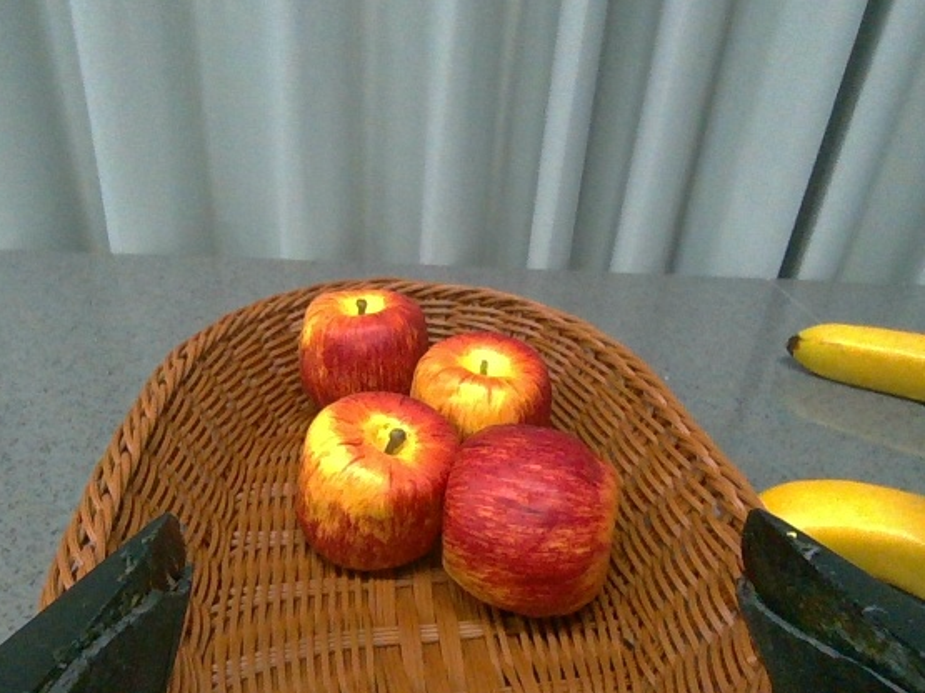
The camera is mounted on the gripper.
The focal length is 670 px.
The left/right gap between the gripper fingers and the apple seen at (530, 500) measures 3.7 cm to the right.
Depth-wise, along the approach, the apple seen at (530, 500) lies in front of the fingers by 9.6 cm.
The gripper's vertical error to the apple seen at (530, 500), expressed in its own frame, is 8.1 cm down.
